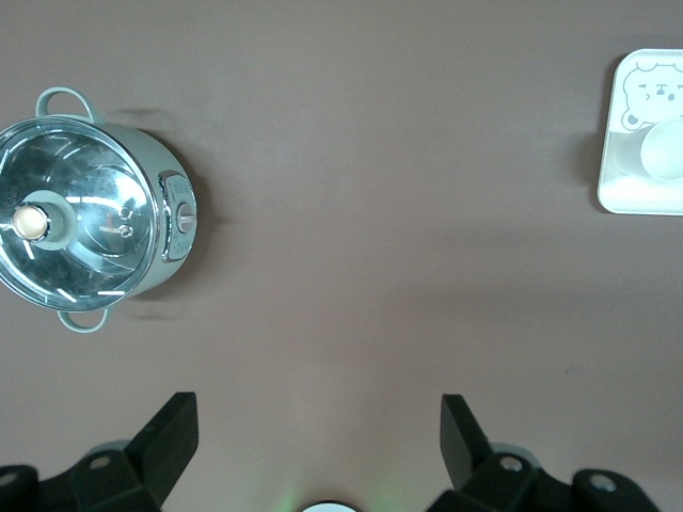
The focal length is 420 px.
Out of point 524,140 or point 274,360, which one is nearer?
point 524,140

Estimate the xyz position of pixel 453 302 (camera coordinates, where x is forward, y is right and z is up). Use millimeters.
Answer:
(640, 167, -65)

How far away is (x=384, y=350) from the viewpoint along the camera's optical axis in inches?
25.97

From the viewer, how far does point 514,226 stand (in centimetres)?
61.4

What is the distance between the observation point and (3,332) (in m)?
0.687

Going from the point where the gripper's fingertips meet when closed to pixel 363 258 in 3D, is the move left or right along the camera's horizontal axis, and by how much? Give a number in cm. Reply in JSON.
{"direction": "right", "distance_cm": 3.9}

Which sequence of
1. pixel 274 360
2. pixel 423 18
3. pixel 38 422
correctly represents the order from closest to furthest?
pixel 423 18, pixel 274 360, pixel 38 422

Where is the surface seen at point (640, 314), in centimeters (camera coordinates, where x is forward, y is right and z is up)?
(62.8, 45.4, -8.2)

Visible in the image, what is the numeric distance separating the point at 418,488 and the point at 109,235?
640 mm

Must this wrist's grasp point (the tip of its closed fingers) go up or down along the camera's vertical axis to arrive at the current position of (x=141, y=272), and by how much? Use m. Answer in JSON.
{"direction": "up", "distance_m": 0.047}

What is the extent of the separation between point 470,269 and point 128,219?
1.648ft

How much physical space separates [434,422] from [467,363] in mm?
116

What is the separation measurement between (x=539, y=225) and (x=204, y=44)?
555 millimetres

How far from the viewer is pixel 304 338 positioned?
66.3 cm

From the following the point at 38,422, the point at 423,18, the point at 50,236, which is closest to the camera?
the point at 50,236

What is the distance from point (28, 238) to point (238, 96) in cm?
32.5

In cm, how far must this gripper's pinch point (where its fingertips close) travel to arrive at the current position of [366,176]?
48.6

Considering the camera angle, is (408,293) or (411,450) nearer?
(408,293)

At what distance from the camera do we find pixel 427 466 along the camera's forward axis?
0.694 meters

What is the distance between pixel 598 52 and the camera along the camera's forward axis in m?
0.565

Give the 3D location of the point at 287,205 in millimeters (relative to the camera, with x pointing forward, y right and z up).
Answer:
(625, -86, 83)

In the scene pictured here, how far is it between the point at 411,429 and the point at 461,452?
60.7cm

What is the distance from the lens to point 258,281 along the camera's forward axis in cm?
64.9

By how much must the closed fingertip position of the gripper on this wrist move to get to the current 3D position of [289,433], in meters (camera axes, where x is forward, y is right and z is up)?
(0.531, -0.083, -0.230)

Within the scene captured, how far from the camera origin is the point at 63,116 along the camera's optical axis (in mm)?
490

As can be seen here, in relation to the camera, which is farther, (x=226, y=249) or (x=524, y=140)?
(x=226, y=249)

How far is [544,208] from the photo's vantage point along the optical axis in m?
0.607
